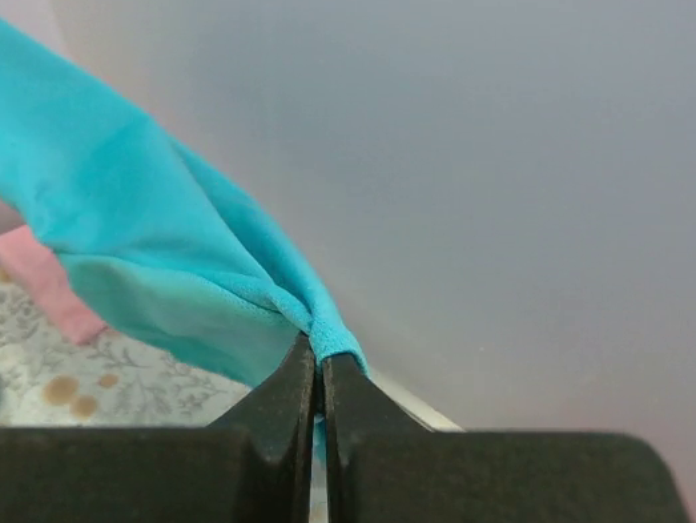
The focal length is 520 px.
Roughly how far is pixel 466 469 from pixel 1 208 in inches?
34.31

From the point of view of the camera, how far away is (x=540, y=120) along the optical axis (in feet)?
1.169

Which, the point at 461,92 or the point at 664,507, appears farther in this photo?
the point at 461,92

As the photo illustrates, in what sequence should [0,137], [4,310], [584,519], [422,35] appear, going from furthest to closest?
[4,310] > [422,35] > [0,137] > [584,519]

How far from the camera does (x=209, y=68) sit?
0.545 m

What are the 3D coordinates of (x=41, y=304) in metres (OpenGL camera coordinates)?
(-0.401, -0.056, -0.663)

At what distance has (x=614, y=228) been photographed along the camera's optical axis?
0.365 meters

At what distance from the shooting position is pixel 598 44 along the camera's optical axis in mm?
313

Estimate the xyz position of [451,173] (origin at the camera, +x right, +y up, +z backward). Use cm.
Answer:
(8.3, 7.0, -42.6)

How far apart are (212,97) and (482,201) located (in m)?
0.322

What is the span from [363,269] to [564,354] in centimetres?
21.4

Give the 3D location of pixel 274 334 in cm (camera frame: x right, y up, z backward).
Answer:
(-2.3, -2.2, -15.9)

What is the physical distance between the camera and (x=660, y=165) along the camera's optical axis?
1.069 ft

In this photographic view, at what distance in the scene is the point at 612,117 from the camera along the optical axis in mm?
328

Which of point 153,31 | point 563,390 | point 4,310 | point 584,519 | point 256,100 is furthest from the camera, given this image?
point 4,310

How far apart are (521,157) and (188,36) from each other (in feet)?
1.201

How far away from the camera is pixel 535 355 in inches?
18.65

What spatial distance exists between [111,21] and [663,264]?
0.623m

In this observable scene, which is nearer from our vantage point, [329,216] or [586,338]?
[586,338]

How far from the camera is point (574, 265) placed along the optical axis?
400mm

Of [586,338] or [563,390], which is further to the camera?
[563,390]

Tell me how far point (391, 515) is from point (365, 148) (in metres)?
0.453

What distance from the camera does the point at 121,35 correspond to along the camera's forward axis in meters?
0.612
